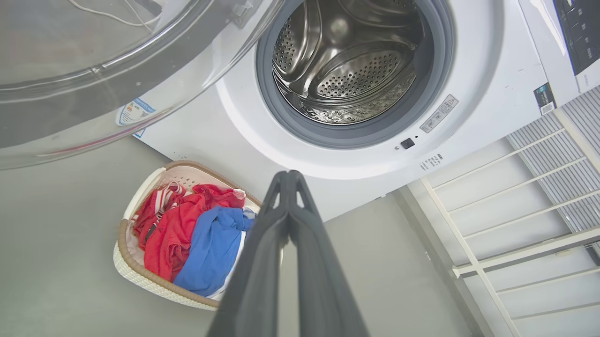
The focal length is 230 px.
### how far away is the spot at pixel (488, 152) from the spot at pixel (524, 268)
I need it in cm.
87 centimetres

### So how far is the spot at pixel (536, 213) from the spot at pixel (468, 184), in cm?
43 centimetres

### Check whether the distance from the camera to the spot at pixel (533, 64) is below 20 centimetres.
nope

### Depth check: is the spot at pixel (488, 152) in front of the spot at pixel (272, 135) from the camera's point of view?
nope

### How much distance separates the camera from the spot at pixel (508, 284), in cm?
162 centimetres

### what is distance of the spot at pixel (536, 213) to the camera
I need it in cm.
148 centimetres

